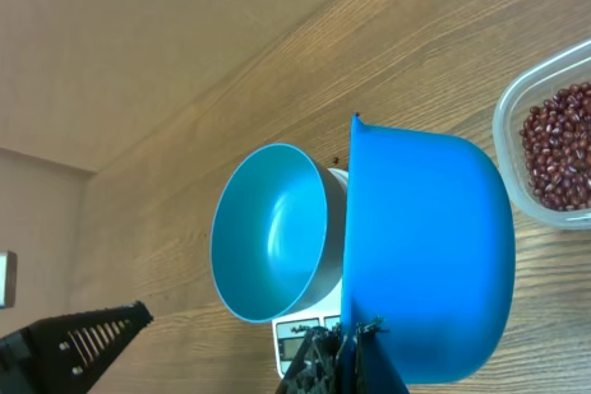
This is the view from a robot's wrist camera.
The small blue scoop at pixel (428, 281) sits 9.7 centimetres from the camera.
The longest measurement of the small blue scoop at pixel (428, 281) is around 6.7 centimetres.
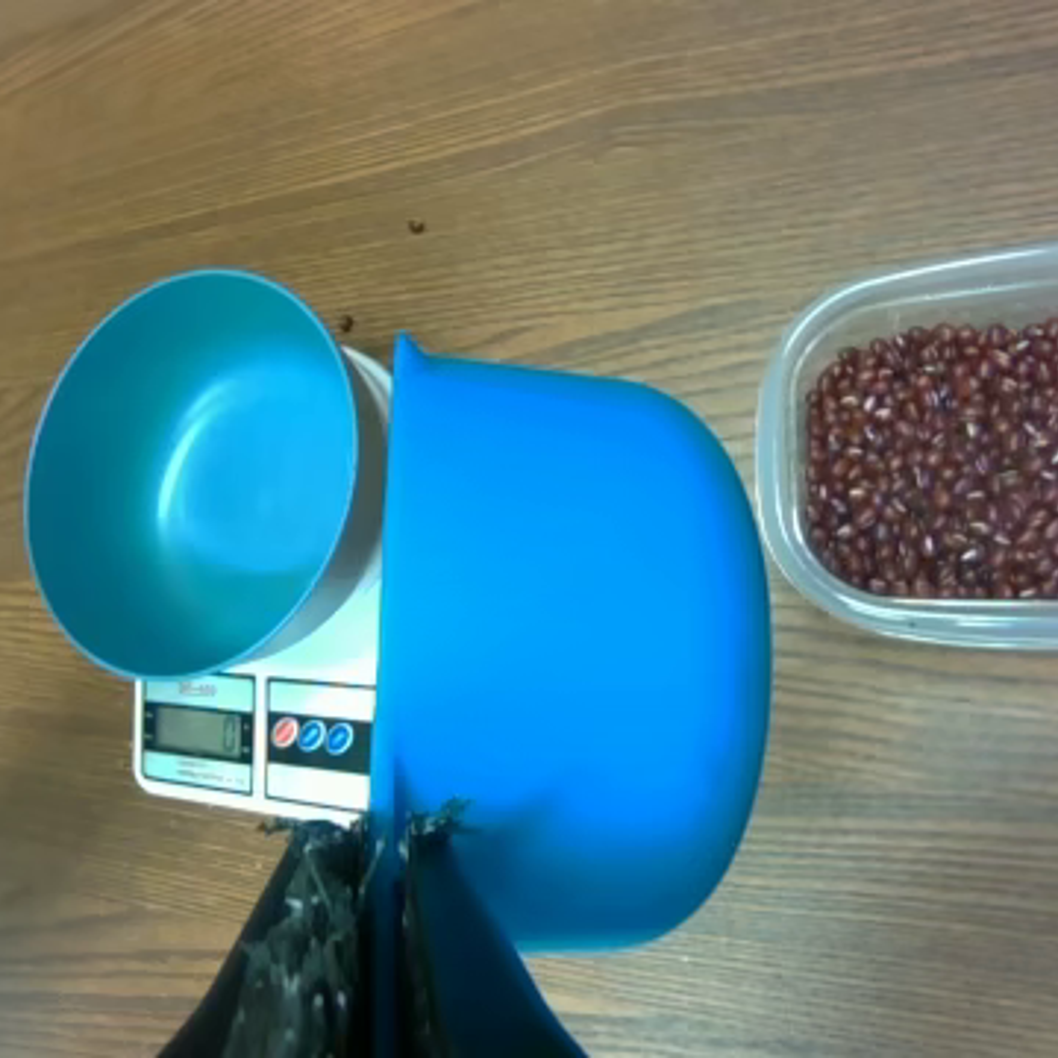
The small blue scoop at pixel (571, 603) sits 10.0 centimetres from the camera.
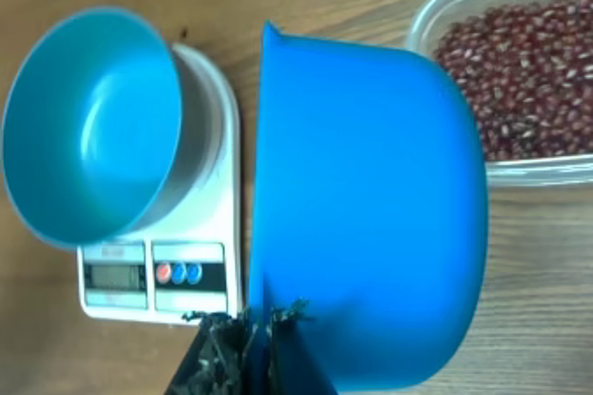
The white scale at pixel (158, 272) sits 44.4 centimetres from the camera.
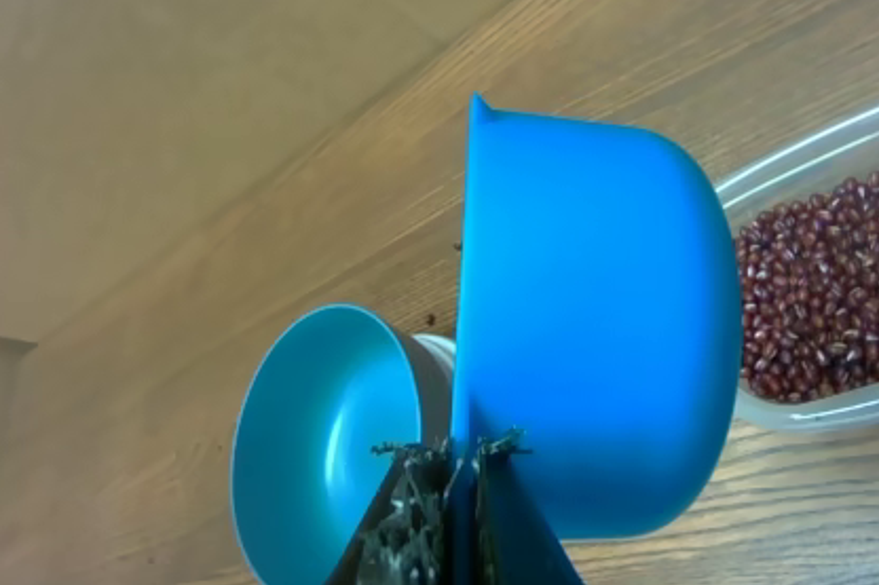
The small blue scoop at pixel (596, 275) sits 10.0 centimetres from the camera.
